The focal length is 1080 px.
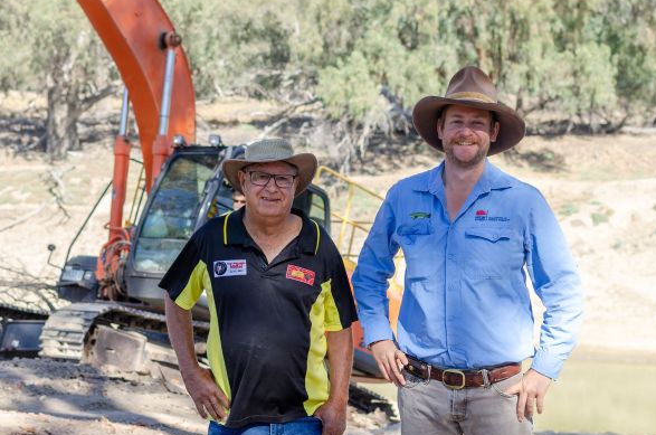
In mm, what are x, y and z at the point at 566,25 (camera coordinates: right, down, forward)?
(6413, -5179, 29181)

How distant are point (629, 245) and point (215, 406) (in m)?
22.7

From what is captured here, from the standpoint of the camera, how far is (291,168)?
3933 millimetres

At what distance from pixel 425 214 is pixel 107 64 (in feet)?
90.4

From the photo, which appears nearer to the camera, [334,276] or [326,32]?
[334,276]

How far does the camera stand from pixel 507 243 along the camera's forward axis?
13.5 feet

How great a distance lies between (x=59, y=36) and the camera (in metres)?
29.1

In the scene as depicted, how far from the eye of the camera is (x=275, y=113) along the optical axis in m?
37.0

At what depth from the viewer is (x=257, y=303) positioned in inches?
149

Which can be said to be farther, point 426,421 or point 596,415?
point 596,415

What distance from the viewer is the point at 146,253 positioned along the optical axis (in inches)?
417

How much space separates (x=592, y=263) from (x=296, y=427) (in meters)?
22.0

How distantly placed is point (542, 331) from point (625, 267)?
70.4 feet

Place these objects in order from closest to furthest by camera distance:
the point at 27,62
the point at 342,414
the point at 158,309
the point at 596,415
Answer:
the point at 342,414 < the point at 158,309 < the point at 596,415 < the point at 27,62

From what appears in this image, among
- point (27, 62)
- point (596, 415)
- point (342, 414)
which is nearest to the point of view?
point (342, 414)

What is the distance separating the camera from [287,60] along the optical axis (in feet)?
107

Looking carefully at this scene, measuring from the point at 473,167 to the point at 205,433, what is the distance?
14.8 ft

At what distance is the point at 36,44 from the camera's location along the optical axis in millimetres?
29476

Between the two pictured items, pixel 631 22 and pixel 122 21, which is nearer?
pixel 122 21

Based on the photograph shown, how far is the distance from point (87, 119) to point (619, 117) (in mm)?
19286

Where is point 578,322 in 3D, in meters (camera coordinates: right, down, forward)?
(0.94, 0.39, 4.06)

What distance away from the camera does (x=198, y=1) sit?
29675 millimetres

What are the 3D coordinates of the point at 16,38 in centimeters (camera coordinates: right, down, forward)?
(-898, -515, 3100)
